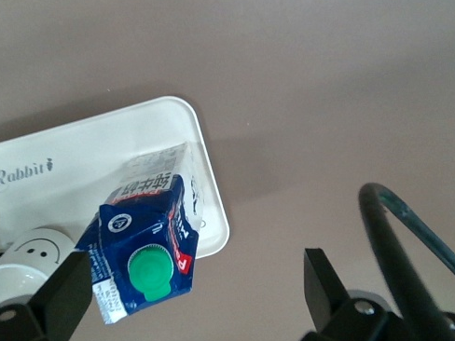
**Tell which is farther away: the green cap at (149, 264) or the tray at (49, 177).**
The tray

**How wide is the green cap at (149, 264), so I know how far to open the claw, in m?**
0.031 metres

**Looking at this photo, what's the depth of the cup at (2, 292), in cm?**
41.9 centimetres

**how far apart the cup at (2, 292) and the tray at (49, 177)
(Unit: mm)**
140 millimetres

